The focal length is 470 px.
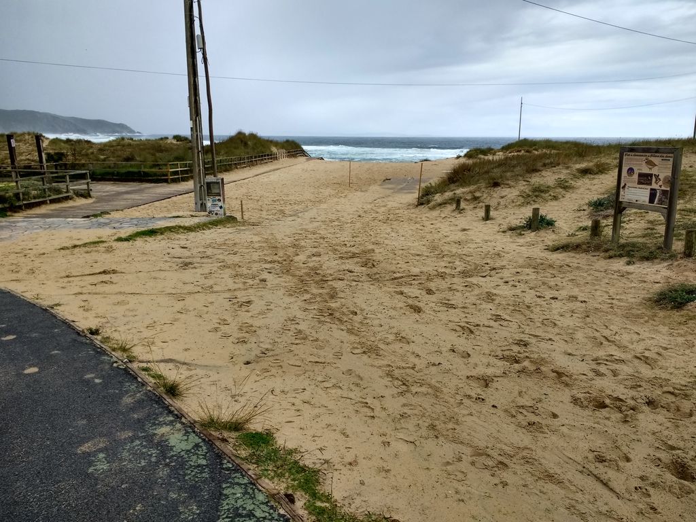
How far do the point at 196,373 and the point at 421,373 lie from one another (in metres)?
2.21

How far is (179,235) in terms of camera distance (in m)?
11.2

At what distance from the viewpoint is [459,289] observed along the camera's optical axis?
7188 millimetres

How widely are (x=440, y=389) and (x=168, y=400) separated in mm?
2398

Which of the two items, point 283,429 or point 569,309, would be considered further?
point 569,309

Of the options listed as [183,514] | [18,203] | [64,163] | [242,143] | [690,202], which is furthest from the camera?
[242,143]

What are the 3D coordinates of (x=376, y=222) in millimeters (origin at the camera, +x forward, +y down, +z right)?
(13891, -1131, 831)

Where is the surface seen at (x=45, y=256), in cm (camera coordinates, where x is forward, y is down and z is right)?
(886, -8, -569)

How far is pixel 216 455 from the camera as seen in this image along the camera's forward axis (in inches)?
121

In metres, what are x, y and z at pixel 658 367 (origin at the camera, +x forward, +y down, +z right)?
(4.56, 1.03, 3.00)

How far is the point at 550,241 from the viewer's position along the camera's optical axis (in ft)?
31.9

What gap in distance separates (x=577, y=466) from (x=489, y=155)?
1319 inches

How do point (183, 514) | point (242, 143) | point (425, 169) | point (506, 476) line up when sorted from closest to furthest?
point (183, 514), point (506, 476), point (425, 169), point (242, 143)

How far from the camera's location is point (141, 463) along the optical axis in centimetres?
299

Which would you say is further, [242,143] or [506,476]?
[242,143]

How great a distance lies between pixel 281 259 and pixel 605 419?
6511mm

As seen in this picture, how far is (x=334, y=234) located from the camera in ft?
39.5

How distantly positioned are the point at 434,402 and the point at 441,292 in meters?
3.07

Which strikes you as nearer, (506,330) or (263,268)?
(506,330)

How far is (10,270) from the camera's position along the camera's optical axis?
26.1 feet

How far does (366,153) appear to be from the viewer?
256ft

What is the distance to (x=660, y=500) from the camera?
3039 mm

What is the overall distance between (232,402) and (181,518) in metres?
1.49
